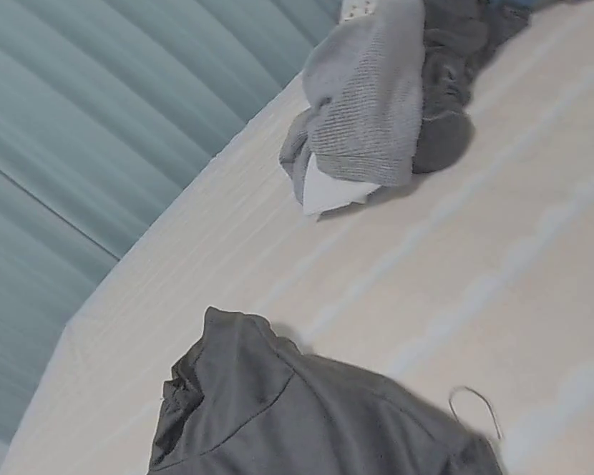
Input: What's the distance to point x=230, y=164 from the camera position (inches)? Number only.
Output: 38
Input: What's the distance to point x=447, y=209 from the camera position (inches)? Number only.
Output: 10
Input: What's the distance to point x=435, y=222 from the camera position (inches)? Number only.
Output: 10
Input: What's the distance to point x=57, y=408 from the camera position (inches)? Number only.
Output: 25
